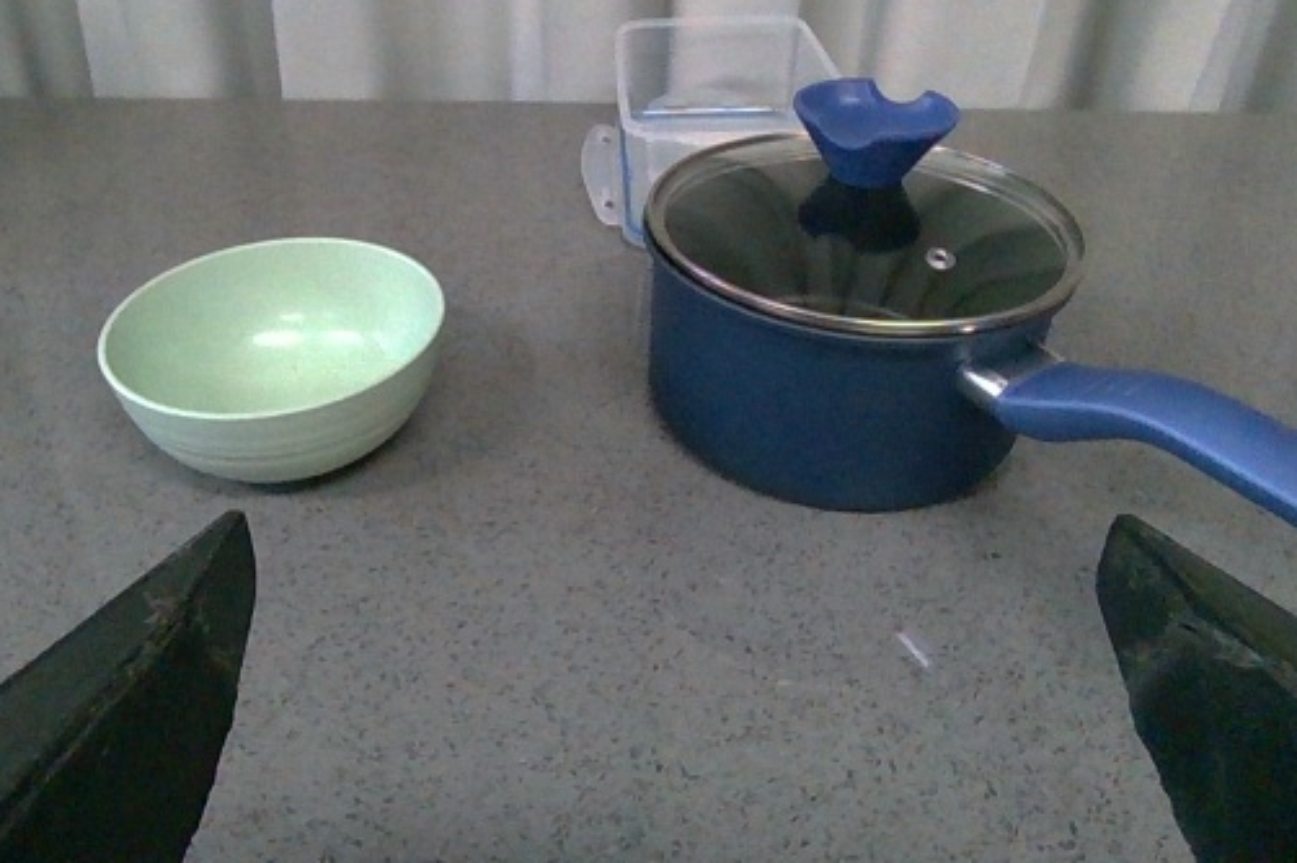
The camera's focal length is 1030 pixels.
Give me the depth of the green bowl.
It's 18.2 inches away.
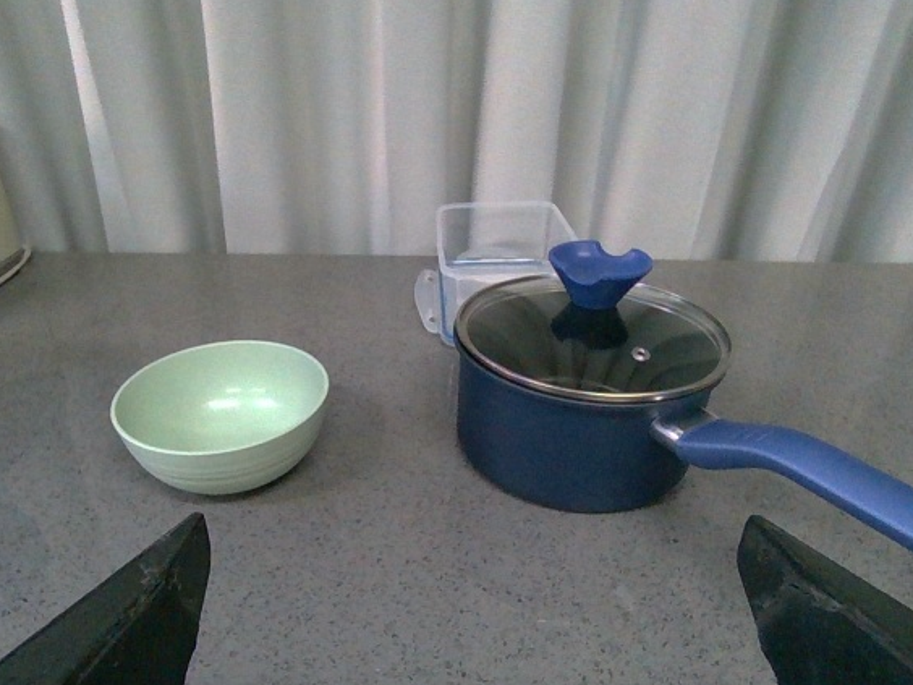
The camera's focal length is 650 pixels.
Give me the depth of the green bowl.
It's 18.2 inches away.
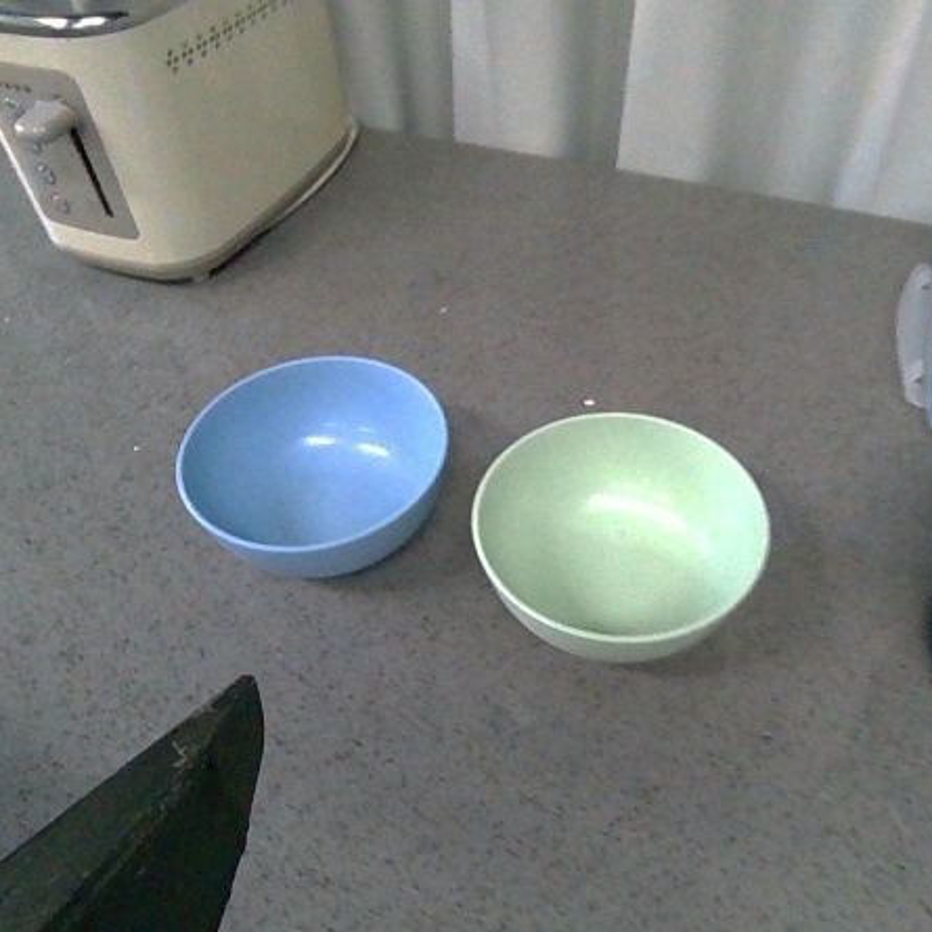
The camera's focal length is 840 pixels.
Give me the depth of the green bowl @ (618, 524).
It's 17.3 inches away.
